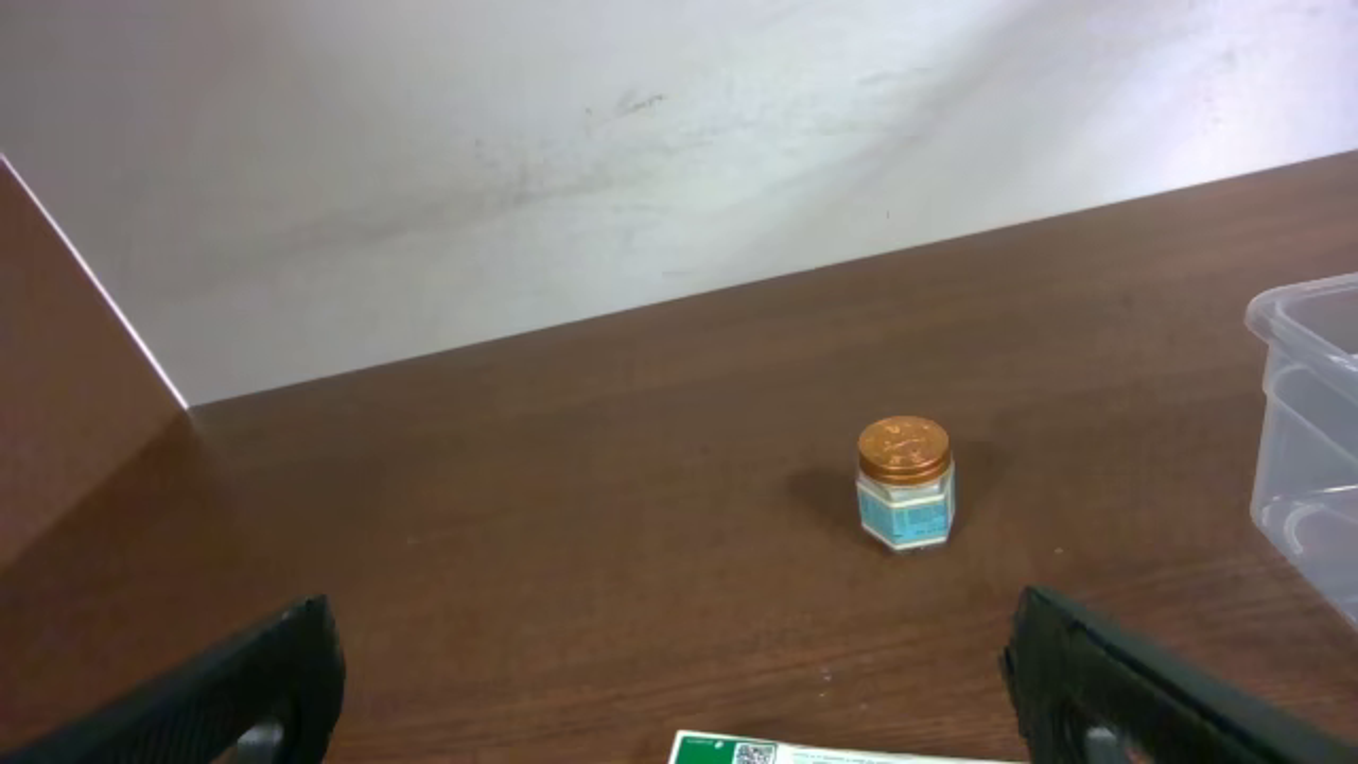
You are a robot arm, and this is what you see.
The object referred to as the small jar @ (x=907, y=497) is roughly 6.1 centimeters long.
